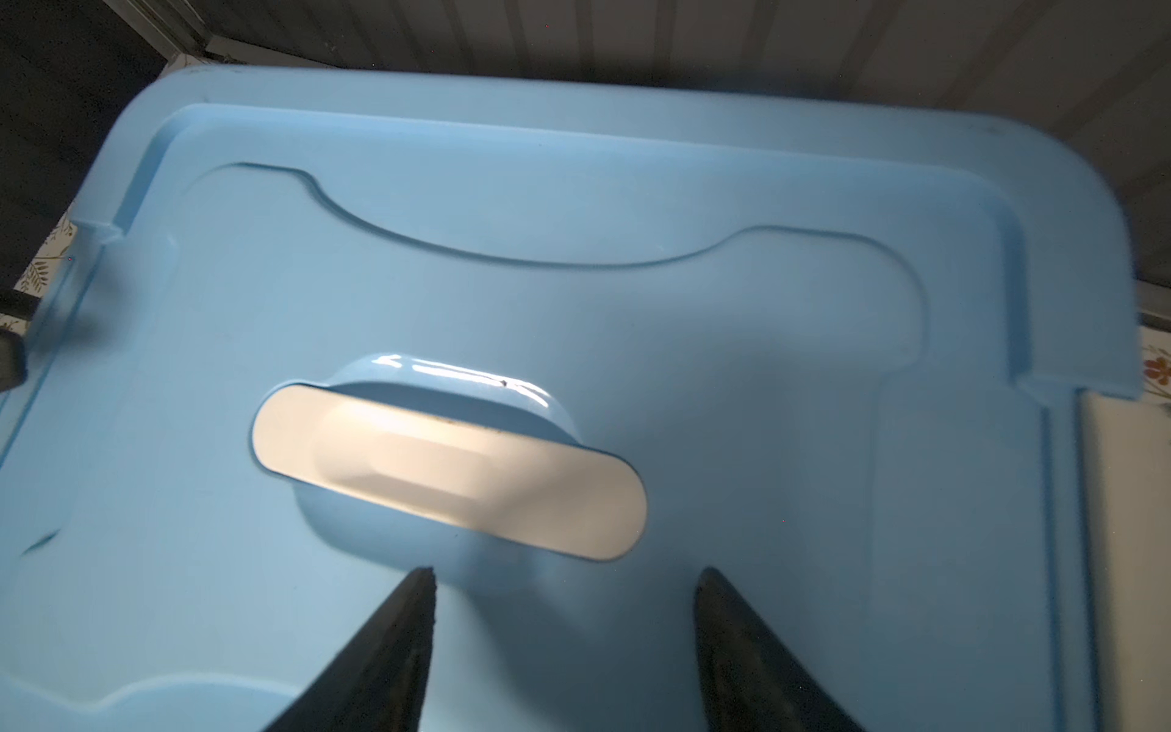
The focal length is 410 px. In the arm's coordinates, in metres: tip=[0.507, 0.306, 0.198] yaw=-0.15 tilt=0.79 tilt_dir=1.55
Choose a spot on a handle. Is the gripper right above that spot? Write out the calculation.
Handle: at (444, 468)
Spot straight below the gripper: (564, 585)
Offset right in the image ≈ -0.031 m
Offset up in the image ≈ 0.027 m
Image right, in the arm's axes = (cos(yaw), sin(yaw)) = (cos(-0.15), sin(-0.15)) = (0.989, -0.149)
Image up, in the arm's axes = (-sin(yaw), cos(yaw)) = (0.149, 0.989)
Move = offset right × image right + offset up × image up = -0.031 × (0.989, -0.149) + 0.027 × (0.149, 0.989) = (-0.027, 0.031) m
Goal = tip + move = (0.507, 0.306) + (-0.027, 0.031) = (0.480, 0.337) m
Length of the move = √((-0.027)² + 0.031²) = 0.041 m
Lined up (within 0.02 m)? 0.041 ≥ 0.02, so no
